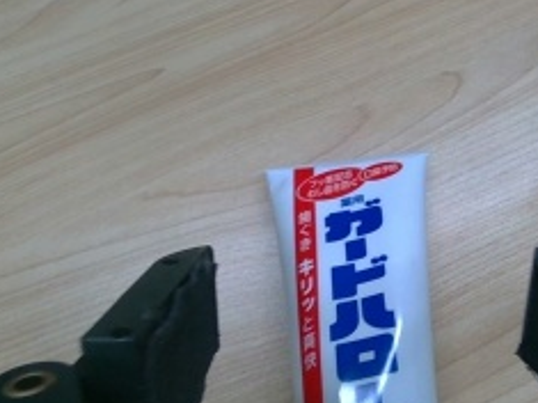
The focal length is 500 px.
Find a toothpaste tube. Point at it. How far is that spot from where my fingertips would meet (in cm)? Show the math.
Where the fingertips would meet: pixel (367, 285), depth ≈ 11.4 cm
Toothpaste tube: pixel (351, 204), depth ≈ 17.1 cm
Ahead = object depth − fingertip depth = 17.1 − 11.4 = 5.7 cm
Right of the fingertips ≈ -0.1 cm
Down from the fingertips ≈ -2.4 cm
Total distance = √(ahead² + right² + down²) = √(5.7² + (-0.1)² + (-2.4)²) = 6.2 cm
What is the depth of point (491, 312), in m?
0.176
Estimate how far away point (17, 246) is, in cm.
19.8
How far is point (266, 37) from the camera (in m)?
0.222
